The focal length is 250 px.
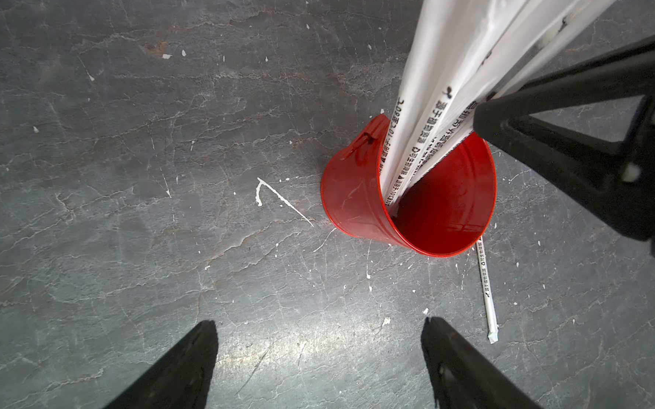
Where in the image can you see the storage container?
(354, 199)

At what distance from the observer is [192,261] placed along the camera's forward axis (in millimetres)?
214

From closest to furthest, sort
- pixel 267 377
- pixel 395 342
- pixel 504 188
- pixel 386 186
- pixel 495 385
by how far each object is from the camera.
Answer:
pixel 495 385, pixel 386 186, pixel 267 377, pixel 395 342, pixel 504 188

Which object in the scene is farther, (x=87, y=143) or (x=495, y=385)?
(x=87, y=143)

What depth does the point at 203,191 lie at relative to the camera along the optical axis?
21.8cm

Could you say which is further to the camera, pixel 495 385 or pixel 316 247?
pixel 316 247

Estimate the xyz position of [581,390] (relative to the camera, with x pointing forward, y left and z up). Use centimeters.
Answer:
(37.7, -36.5, -25.1)

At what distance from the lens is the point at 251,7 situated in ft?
0.771

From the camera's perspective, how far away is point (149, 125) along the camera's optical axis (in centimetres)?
20.5

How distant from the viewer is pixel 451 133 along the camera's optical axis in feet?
0.453

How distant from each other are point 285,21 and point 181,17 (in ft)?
0.313

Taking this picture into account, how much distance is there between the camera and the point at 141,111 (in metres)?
0.204

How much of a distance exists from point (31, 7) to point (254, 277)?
0.874 ft

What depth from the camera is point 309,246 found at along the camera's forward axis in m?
0.248

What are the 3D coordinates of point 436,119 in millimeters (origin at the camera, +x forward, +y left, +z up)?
(116, -50, 37)

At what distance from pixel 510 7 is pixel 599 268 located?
50.9 centimetres

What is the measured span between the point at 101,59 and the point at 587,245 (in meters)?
0.639

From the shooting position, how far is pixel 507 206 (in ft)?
1.114
